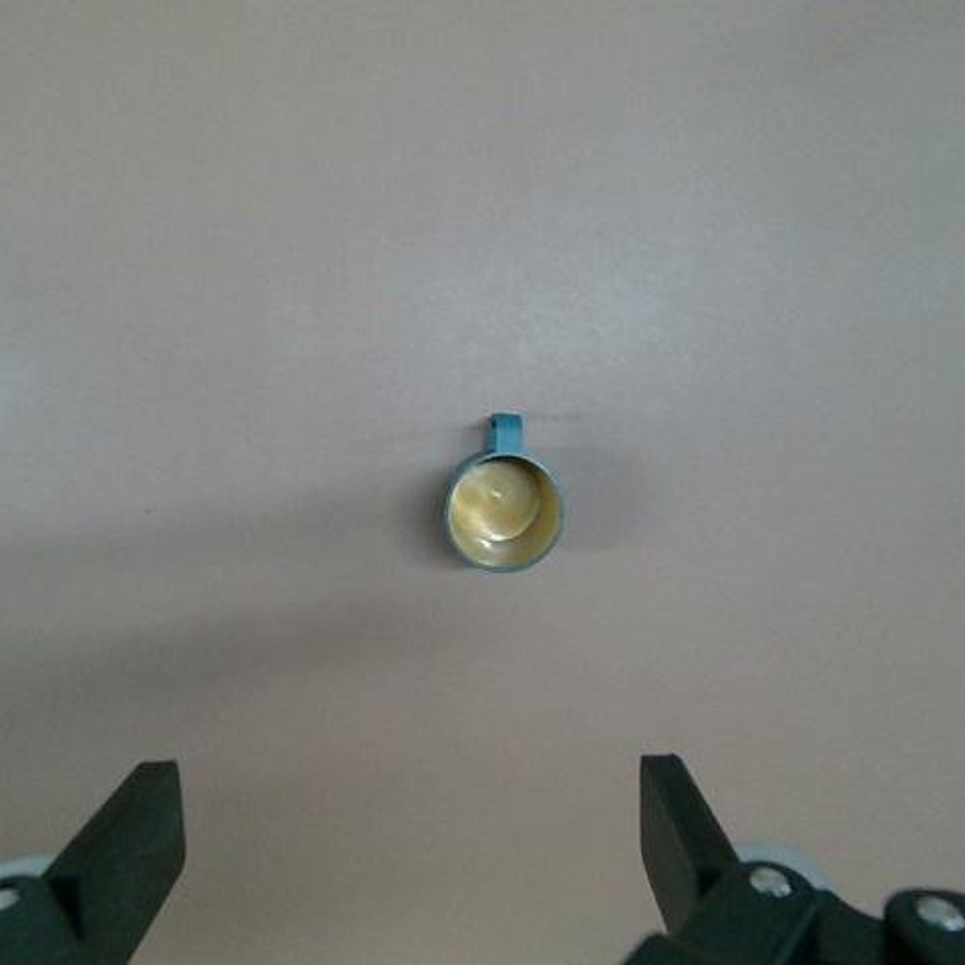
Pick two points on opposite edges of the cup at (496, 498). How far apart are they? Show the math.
Physical span ≈ 8.7 cm
Opposite edges: (447, 527), (547, 470)
Span in pixels = sqrt((547 - 447)^2 + (527 - 470)^2) = 115 px
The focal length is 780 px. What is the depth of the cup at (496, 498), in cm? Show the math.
Depth = focal length * physical span / span in pixels = 780 * 8.7 / 115 = 59.0 cm
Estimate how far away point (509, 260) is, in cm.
59.8
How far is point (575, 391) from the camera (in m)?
0.610
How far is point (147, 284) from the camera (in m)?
0.596
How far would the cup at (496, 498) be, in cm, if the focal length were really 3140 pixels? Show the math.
Depth = focal length * physical span / span in pixels = 3140 * 8.7 / 115 = 237.5 cm
